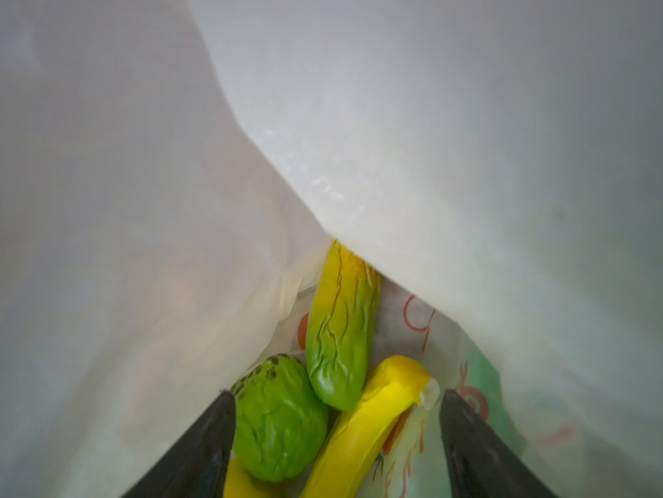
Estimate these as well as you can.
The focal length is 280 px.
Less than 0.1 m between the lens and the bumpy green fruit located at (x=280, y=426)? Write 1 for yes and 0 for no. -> 0
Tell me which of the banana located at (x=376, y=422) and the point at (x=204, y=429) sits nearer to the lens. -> the point at (x=204, y=429)
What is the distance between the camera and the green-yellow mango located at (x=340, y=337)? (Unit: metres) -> 0.184 m
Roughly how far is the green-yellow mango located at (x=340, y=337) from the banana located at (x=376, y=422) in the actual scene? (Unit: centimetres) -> 5.2 cm
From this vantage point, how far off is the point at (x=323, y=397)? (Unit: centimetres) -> 18.1 cm
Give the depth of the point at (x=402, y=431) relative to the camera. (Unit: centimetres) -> 18.0 cm
